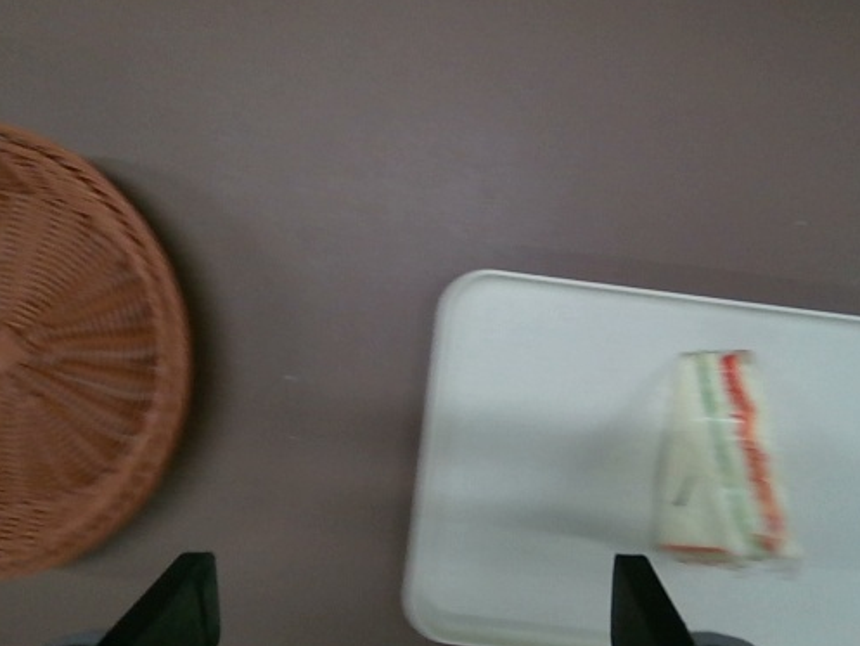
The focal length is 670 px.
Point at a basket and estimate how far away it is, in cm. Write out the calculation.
Position in the image: (52, 373)
Opposite edges: (51, 142), (51, 565)
Size in the image = 565 - 142 = 423 px
Real size ~ 26.7 cm
Depth = focal length * real size / size in the image = 670 * 26.7 / 423 = 42.3 cm
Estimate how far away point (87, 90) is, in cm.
46.1
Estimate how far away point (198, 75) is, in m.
0.459
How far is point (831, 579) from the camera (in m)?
0.469
